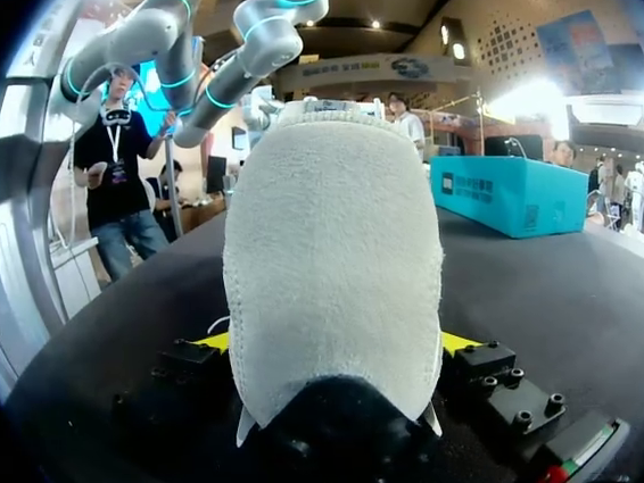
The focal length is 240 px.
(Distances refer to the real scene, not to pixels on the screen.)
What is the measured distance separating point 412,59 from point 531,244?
708.9cm

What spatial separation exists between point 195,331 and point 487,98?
269.20 inches

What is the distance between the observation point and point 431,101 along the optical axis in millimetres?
5353

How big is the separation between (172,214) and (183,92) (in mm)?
1102

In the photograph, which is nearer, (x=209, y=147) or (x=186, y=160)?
(x=186, y=160)

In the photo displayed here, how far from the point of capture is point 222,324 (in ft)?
0.585

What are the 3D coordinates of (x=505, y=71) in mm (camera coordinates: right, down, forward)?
(4370, -4244, 3367)

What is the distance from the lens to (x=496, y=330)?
0.446 feet

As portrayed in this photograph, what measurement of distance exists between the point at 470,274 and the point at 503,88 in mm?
6634

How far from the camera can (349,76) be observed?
564.6 cm

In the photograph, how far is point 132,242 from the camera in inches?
34.64

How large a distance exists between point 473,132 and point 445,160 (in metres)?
6.132

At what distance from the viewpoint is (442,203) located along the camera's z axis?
57.2 centimetres

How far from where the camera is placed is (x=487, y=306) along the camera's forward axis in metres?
0.167

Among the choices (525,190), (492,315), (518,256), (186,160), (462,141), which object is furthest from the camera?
(462,141)

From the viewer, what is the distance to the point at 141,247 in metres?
0.901

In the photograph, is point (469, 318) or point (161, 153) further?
point (161, 153)

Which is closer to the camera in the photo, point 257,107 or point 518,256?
point 518,256

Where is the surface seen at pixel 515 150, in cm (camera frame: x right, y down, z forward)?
(456.7, -221.7, 399.9)

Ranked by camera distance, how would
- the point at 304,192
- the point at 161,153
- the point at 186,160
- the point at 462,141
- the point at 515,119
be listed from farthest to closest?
the point at 462,141 → the point at 515,119 → the point at 186,160 → the point at 161,153 → the point at 304,192

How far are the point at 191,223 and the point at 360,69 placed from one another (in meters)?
6.395

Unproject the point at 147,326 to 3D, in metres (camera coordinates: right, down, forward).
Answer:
(-0.164, 0.078, 0.168)

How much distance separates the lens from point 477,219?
0.422m
